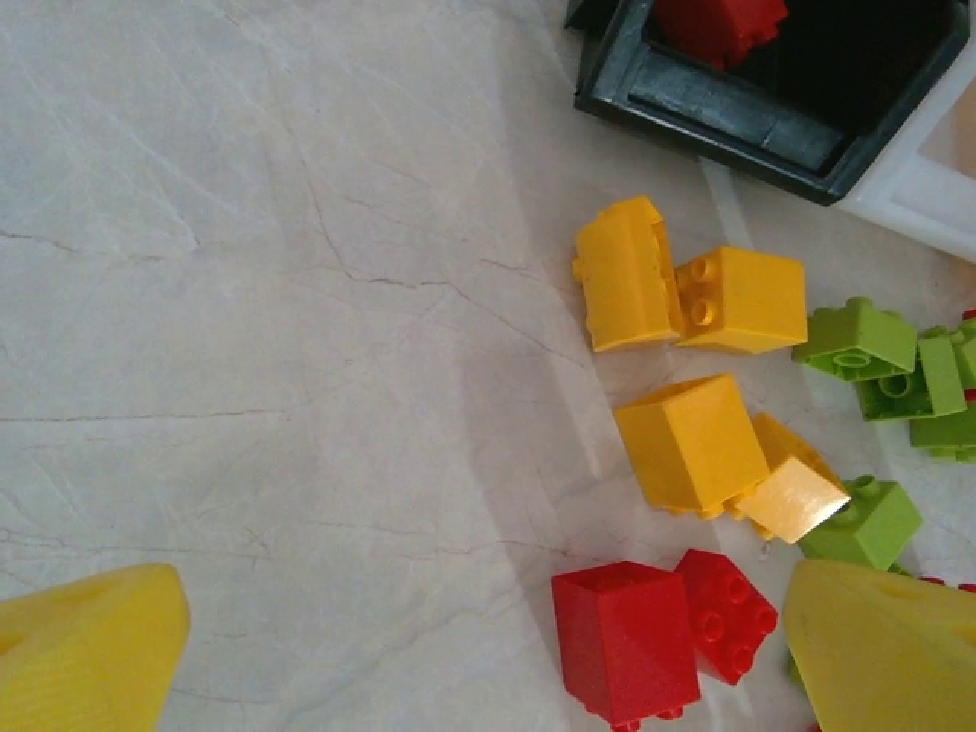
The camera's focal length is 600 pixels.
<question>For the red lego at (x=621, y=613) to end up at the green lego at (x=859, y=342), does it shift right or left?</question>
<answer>Right</answer>
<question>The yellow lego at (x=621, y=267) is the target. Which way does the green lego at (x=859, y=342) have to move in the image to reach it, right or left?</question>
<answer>Left</answer>
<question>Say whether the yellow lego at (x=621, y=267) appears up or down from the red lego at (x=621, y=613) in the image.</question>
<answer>Up</answer>
